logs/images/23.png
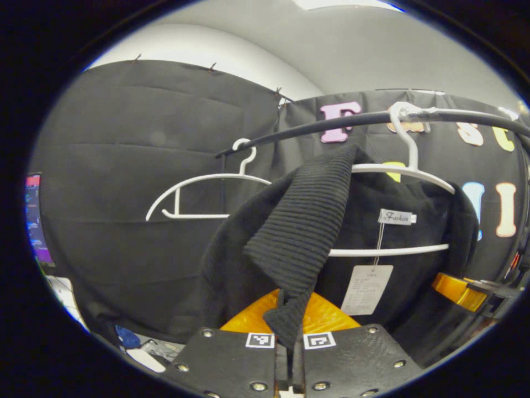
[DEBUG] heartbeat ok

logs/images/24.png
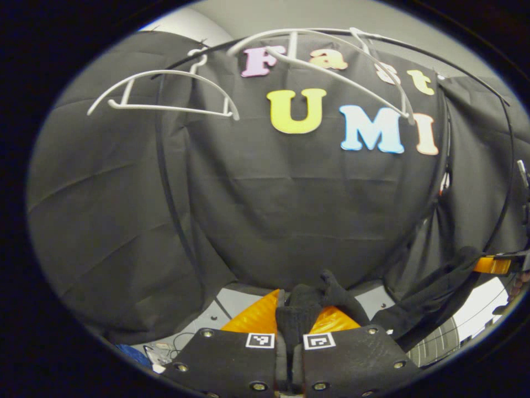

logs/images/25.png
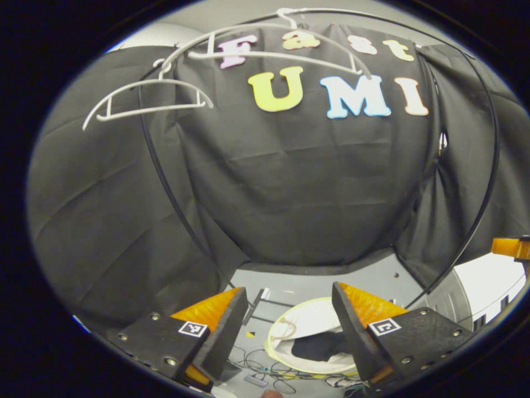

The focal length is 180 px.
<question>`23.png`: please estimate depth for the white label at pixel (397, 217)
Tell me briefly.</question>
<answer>I'd say 0.151 m.</answer>
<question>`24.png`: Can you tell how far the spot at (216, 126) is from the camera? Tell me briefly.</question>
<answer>Its depth is about 0.874 m.</answer>
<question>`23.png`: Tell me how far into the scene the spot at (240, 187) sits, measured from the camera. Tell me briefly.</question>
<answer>It's 1.047 m away.</answer>
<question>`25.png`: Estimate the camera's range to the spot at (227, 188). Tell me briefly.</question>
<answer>About 1.058 m from the camera.</answer>
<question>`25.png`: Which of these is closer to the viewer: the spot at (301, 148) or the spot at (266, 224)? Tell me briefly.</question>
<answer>The spot at (301, 148), it seems.</answer>
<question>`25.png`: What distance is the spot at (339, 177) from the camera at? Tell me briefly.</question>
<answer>The spot at (339, 177) sits about 0.852 m away.</answer>
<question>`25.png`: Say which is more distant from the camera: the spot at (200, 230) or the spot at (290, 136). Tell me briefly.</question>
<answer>That would be the spot at (200, 230).</answer>
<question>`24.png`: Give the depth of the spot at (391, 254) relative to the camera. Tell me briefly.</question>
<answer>Close to 0.847 m.</answer>
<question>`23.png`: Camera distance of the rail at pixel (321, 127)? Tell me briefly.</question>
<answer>That's 0.229 m.</answer>
